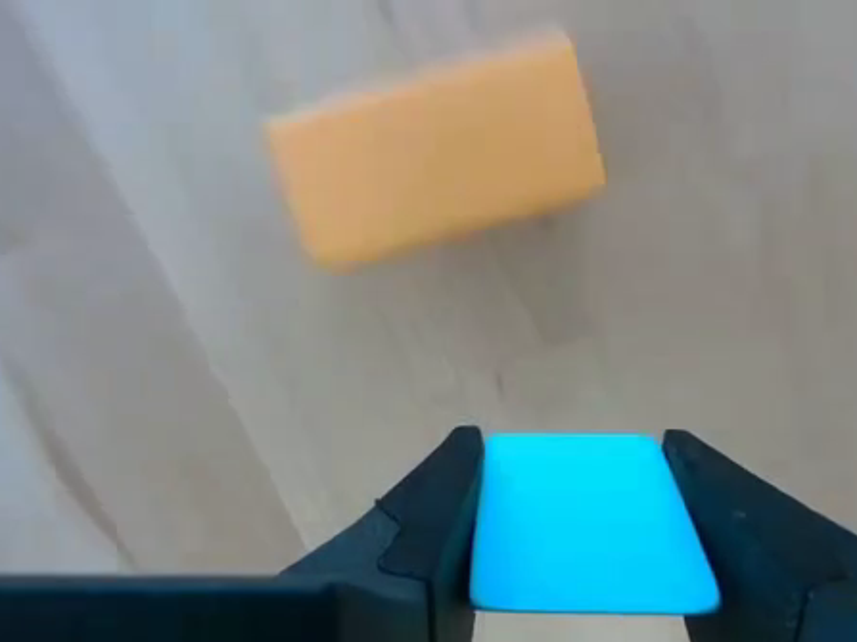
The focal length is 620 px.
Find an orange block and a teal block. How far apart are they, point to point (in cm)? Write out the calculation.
Orange block: pixel (436, 146), depth ~ 12.0 cm
Teal block: pixel (572, 527), depth ~ 8.0 cm
Difference across the image ~ 6.7 cm
Depth difference = 12.0 - 8.0 = 4.0 cm
Total distance = sqrt(difference across the image**2 + depth difference**2) = sqrt(6.7**2 + 4.0**2) = 7.8 cm
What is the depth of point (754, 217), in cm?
15.2
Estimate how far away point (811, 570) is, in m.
0.06
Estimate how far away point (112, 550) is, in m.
0.17
